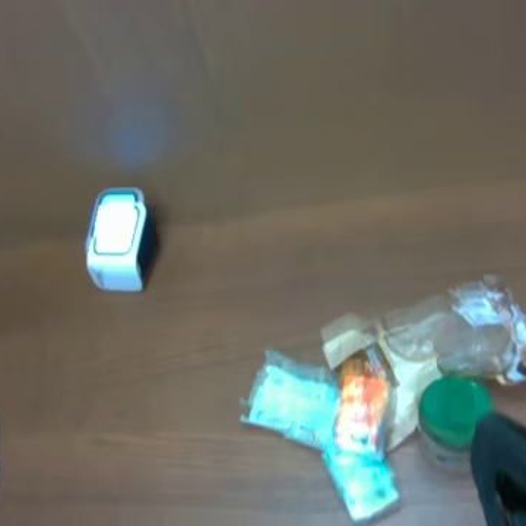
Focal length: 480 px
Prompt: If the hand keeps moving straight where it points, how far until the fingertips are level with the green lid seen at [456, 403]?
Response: 10.8 inches

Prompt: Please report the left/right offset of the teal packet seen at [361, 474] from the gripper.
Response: right by 4.5 inches

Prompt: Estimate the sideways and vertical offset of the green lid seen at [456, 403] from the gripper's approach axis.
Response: right by 7.6 inches; down by 9.1 inches

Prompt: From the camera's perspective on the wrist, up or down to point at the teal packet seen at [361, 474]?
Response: down

